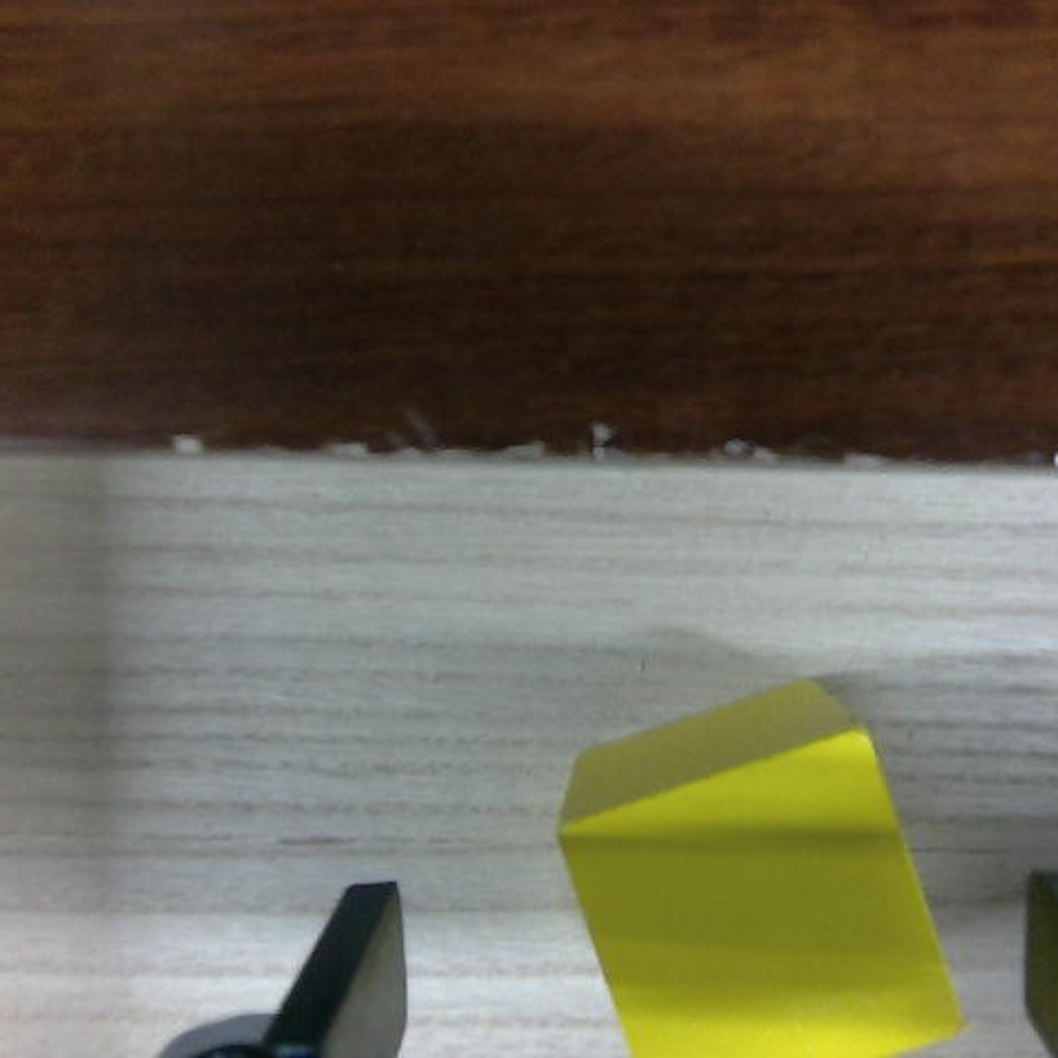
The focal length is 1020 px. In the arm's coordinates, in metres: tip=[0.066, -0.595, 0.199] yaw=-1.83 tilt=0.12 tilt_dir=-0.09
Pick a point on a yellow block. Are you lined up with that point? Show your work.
Yellow block: pixel (765, 893)
Going straight down, the gripper lands at: (706, 898)
Offset right in the image ≈ 0.007 m
Offset up in the image ≈ 0.008 m
Image right, in the arm's axes = (cos(yaw), sin(yaw)) = (cos(-1.83), sin(-1.83)) = (-0.256, -0.967)
Image up, in the arm's axes = (-sin(yaw), cos(yaw)) = (0.967, -0.256)
Move = offset right × image right + offset up × image up = 0.007 × (-0.256, -0.967) + 0.008 × (0.967, -0.256) = (0.006, -0.009) m
Goal = tip + move = (0.066, -0.595) + (0.006, -0.009) = (0.072, -0.604) m
Distance to move = √(0.006² + (-0.009)²) = 0.011 m
Lined up (within 0.02 m)? 0.011 < 0.02, so yes
